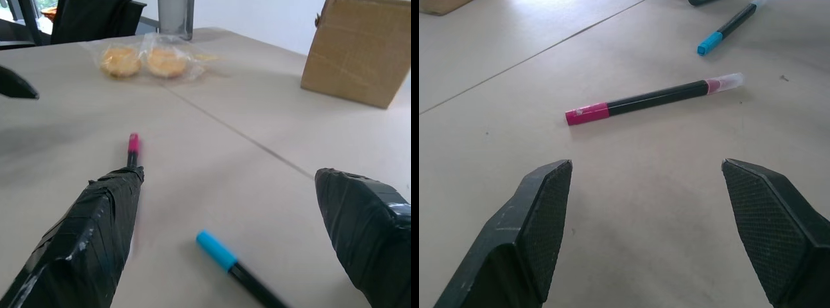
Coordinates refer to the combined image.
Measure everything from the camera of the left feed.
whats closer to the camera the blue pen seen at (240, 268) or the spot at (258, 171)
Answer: blue pen seen at (240, 268)
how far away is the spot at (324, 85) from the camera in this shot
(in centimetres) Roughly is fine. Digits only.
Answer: 42
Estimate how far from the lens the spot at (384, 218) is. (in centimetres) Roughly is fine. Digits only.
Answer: 6
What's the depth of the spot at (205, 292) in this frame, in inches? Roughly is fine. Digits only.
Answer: 6
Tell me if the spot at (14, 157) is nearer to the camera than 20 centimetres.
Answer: no
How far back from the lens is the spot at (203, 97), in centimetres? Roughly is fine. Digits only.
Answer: 39
